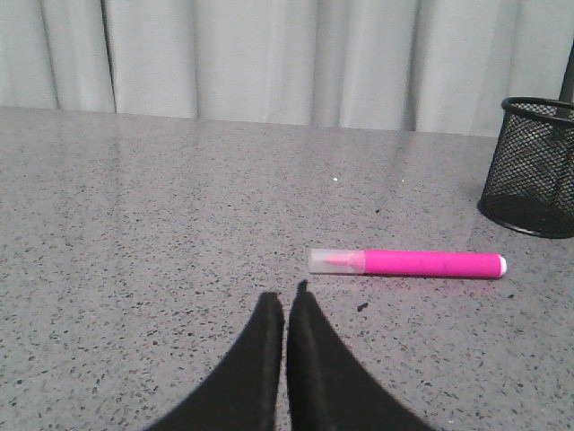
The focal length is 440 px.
Can you estimate how long the pen at (409, 264) is?
a: 18.8 centimeters b: 13.2 centimeters
-> b
Looking at the picture, what's the actual width of the pen at (409, 264)?
-> 1.6 centimeters
Where along the depth axis is the pen at (409, 264), counting from the camera?
a: 28.7 centimeters b: 17.9 centimeters
-> a
